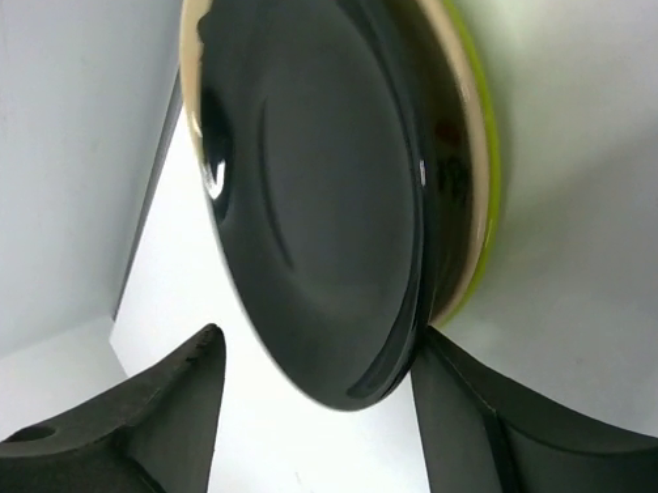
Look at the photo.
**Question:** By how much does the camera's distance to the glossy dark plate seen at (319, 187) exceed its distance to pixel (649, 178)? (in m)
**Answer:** 0.046 metres

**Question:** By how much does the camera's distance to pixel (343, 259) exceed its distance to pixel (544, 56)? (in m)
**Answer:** 0.038 metres

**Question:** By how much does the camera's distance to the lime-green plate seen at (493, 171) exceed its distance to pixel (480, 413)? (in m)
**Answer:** 0.051 metres

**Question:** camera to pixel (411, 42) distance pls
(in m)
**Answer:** 0.124 metres

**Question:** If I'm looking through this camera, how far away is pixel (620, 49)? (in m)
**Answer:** 0.115 metres

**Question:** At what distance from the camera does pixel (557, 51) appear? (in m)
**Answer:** 0.125 metres

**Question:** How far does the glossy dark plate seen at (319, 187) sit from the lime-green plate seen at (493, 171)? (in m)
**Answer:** 0.055 metres

